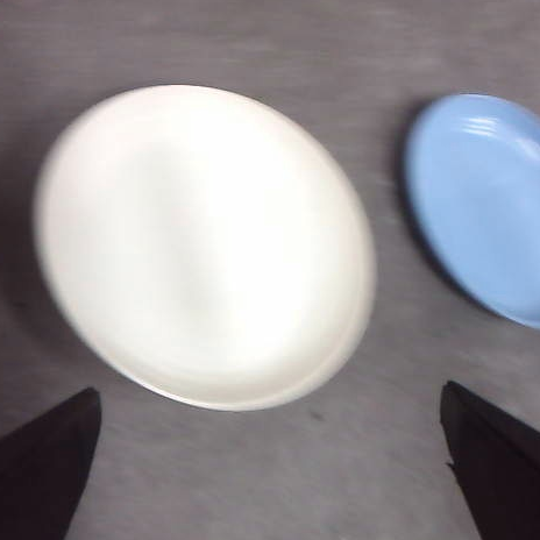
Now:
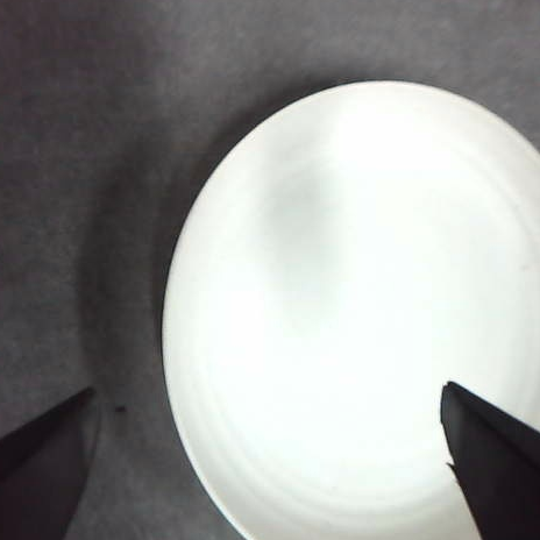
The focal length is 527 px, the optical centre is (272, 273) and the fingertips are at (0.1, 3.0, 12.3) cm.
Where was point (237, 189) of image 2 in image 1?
[97, 148]
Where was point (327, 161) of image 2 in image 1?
[164, 140]
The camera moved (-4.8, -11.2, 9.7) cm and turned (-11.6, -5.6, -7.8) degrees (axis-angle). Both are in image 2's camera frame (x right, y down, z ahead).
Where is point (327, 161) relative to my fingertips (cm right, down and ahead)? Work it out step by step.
In image 1: (164, 140)
Lens distortion: small
With the camera's turn undone = (164, 140) rotated by (11.6, 5.6, 7.8) degrees = (238, 11)
Parallax in y = 11 - 161 = -150 px
Pixels from centre = 11 - 273 = -262 px
Depth = (focal length * move down - pixels from centre * move ahead) / parallax = (527 * (-11.2) - (-262) * 9.7) / (-150) = (-5902.4 - (-2541.4)) / (-150) = -3361 / (-150) = 22.4 cm
Right of the camera = (x - centre x) * depth / focal length = (327 - 272) * 22.4 / 527 = 2.3 cm
Down from the camera = (y - centre y) * depth / focal length = (161 - 273) * 22.4 / 527 = -4.8 cm
Offset = (right, down, depth) - fingertips = (2.3, -4.8, 22.4) - (0.1, 3.0, 12.3) = (2.2, -7.8, 10.1) cm
If I closed now, would that point be between the fingertips? no
